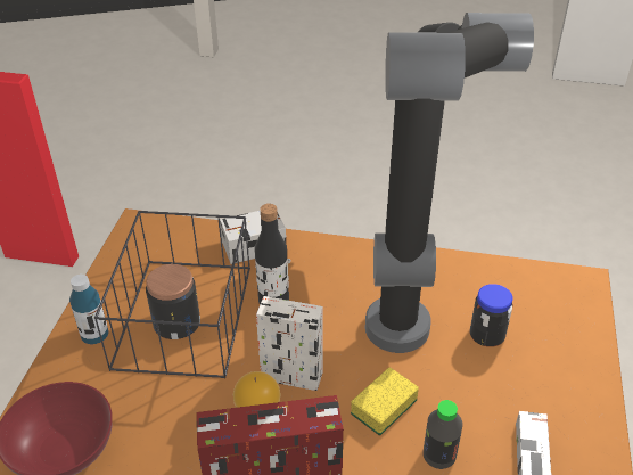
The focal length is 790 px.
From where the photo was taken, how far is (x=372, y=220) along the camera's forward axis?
9.657 feet

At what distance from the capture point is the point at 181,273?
4.672 feet

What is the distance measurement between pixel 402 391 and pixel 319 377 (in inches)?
5.86

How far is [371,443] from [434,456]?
4.33 inches

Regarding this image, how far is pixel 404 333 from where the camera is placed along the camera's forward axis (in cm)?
142.5

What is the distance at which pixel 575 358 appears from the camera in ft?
4.67

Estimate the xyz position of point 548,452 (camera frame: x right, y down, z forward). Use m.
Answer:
(0.367, 0.341, 1.233)

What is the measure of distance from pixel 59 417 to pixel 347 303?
0.56 m

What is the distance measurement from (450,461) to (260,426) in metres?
0.40

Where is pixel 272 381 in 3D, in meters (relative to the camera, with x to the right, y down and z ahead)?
(-0.073, 0.239, 1.310)

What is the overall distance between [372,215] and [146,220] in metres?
1.37

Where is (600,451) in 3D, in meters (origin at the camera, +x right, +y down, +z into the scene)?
(0.466, 0.351, 1.275)

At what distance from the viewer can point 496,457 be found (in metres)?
1.27

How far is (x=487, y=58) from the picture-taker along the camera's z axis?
117.4 centimetres

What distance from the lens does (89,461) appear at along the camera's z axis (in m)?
1.21

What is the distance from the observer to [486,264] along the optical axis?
161.1 centimetres

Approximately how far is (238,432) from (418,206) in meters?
0.46

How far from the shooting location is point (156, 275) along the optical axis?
1.42m
